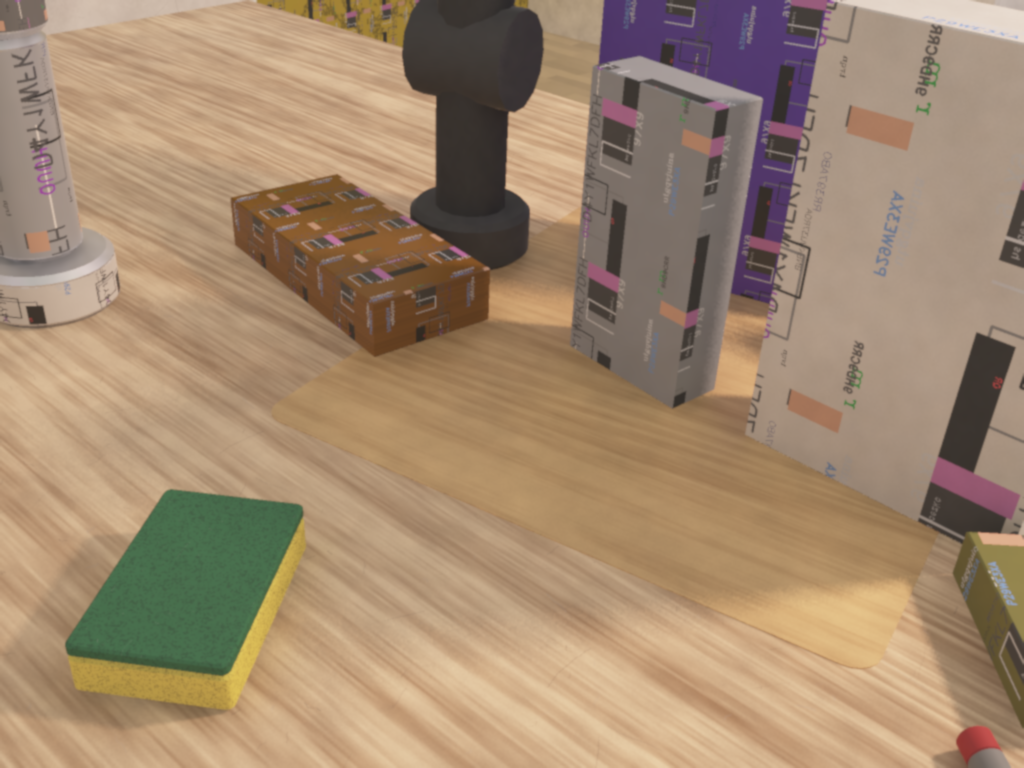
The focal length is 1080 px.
- Point (83, 249) is how far from point (427, 206) (cm)? Roughly is fine.
- Approximately 23 cm.
- How much distance separates the camera from the sponge near (189, 600) (cm)? Roughly is fine.
- The camera is 44 cm from the sponge near (189, 600).
- distance from camera to the box near (660, 224) (cm)? Roughly is fine.
- 58 cm, roughly.
- Is the distance from the camera to point (106, 566) smaller than the distance from the camera to the can near (60, 286)?
- yes
- What is the Euclidean distance between the can near (60, 286) and the box near (660, 224) (cm)? Roughly is fine.
- Roughly 36 cm.
- What distance is point (613, 199) from the camera at (cm)? Roughly is fine.
- Roughly 60 cm from the viewpoint.
